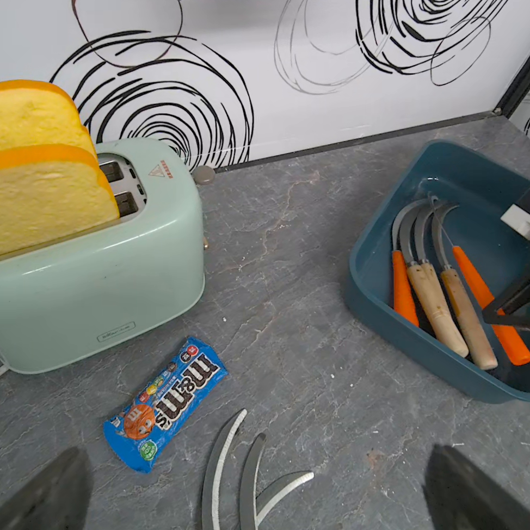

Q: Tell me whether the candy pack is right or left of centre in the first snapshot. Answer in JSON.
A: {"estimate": "left"}
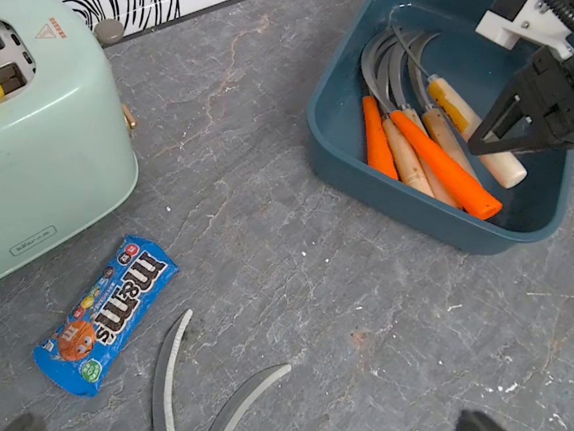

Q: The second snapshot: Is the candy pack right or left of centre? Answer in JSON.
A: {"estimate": "left"}
